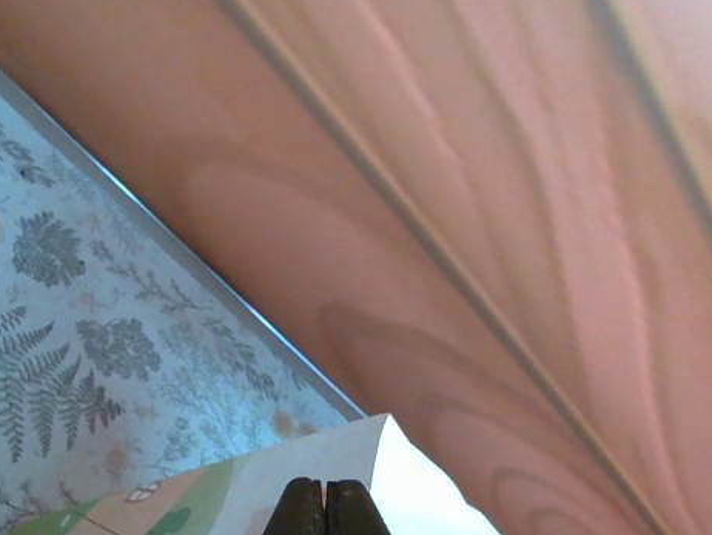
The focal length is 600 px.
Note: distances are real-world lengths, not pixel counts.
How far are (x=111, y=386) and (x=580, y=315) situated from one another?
425 mm

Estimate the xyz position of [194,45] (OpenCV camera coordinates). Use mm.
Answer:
(-124, -170, 461)

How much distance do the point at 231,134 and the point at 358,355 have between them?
0.279m

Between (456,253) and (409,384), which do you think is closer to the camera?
(456,253)

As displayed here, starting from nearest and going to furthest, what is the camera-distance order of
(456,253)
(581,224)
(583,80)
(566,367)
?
(583,80), (581,224), (456,253), (566,367)

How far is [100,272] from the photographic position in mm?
463

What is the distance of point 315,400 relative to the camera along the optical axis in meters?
0.617

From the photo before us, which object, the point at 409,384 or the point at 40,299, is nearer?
the point at 40,299

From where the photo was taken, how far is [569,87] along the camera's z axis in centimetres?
45.0

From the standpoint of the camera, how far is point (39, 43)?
47.3 cm

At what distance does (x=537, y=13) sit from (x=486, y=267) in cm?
22.3

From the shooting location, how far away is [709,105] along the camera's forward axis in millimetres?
445

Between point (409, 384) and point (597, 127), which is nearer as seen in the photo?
point (597, 127)

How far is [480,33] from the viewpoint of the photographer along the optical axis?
434mm

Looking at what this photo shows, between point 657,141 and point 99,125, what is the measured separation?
450mm

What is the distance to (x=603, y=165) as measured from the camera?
485 mm

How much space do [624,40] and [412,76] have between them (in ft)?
0.471

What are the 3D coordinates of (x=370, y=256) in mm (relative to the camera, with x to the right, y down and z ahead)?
(13, -10, 572)

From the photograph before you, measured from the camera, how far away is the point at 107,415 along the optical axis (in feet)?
1.359

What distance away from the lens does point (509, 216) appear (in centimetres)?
52.6

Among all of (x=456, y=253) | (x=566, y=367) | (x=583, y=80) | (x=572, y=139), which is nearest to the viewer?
(x=583, y=80)

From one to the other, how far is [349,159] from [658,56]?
232 millimetres

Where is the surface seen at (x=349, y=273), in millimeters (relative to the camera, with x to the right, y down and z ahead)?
(-8, 6, 587)
